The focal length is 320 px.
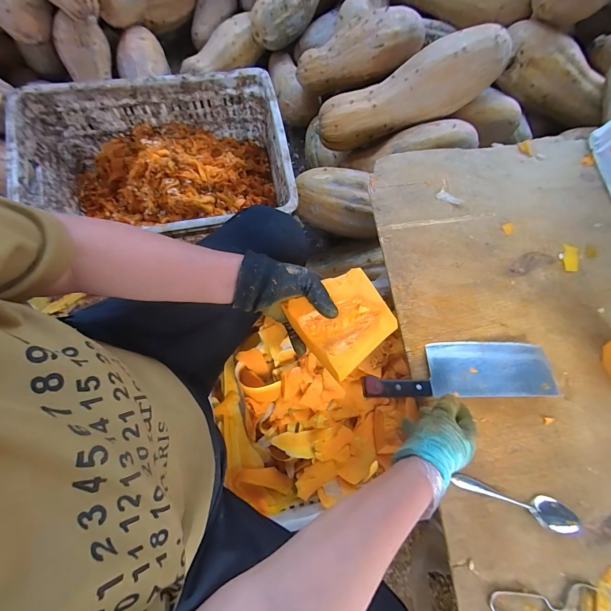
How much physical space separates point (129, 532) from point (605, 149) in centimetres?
82.1

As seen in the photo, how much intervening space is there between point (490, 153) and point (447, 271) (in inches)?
9.62

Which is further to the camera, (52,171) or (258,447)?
(52,171)

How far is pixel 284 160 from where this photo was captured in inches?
25.25

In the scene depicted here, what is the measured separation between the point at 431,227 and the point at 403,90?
0.306 m

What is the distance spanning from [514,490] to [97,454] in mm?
504

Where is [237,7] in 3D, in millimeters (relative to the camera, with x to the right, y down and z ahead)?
(-194, -847, 899)

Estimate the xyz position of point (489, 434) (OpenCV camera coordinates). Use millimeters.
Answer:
(262, 183, 450)

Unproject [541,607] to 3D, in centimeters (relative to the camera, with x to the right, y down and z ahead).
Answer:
(29.8, 38.1, 39.9)

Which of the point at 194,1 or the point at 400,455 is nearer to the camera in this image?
the point at 400,455

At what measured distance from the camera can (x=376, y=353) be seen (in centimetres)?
55.3

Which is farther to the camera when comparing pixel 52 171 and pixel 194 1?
pixel 194 1

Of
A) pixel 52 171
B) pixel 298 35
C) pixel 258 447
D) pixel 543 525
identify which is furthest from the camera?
pixel 298 35

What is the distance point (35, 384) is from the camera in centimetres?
18.4

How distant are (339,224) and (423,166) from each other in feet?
0.659

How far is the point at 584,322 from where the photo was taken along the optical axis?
0.500 meters

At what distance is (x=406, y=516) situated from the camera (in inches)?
11.59

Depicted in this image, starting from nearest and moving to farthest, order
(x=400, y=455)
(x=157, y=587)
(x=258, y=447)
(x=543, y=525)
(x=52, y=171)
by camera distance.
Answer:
(x=157, y=587) < (x=400, y=455) < (x=543, y=525) < (x=258, y=447) < (x=52, y=171)

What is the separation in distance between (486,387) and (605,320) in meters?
0.235

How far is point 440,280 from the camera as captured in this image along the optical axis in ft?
1.686

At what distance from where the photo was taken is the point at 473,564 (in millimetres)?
412

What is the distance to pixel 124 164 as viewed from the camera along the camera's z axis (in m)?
0.720

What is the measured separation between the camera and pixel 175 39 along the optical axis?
961 millimetres
